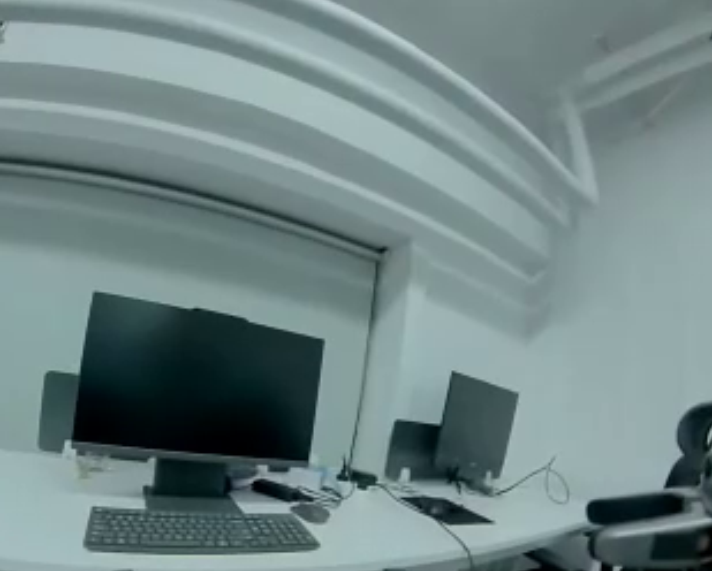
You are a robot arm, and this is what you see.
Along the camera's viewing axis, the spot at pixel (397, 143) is 1609 mm out.
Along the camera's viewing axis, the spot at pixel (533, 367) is 2009 mm out.
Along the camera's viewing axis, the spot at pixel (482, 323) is 1895 mm out.
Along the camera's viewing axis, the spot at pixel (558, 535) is 938 mm out.
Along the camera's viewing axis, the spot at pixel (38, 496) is 415 mm out.
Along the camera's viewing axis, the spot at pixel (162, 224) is 1287 mm out.
